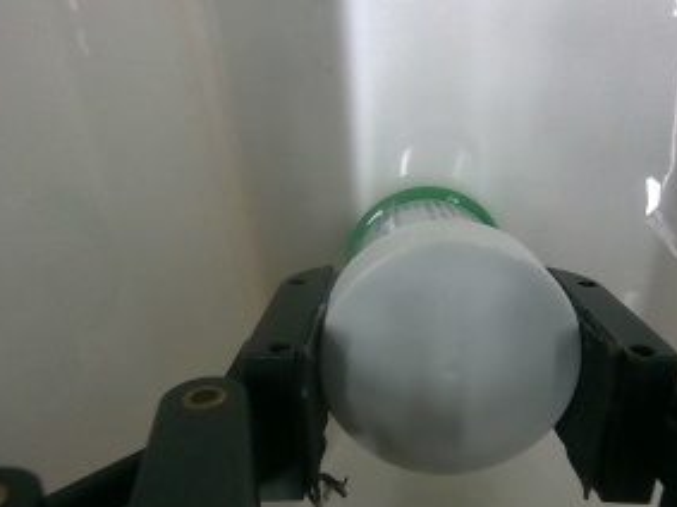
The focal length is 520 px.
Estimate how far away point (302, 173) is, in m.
0.134
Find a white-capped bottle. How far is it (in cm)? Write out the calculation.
Location: (450, 347)
Edge pixels: (348, 431), (527, 252)
Apparent span = √((527 - 348)² + (431 - 252)²) = 253 px
Physical span ≈ 4.0 cm
Distance from the camera = focal length · physical span / apparent span = 520 · 4.0 / 253 = 8.2 cm
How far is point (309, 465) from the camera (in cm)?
7.6
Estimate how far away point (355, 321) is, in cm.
8.1
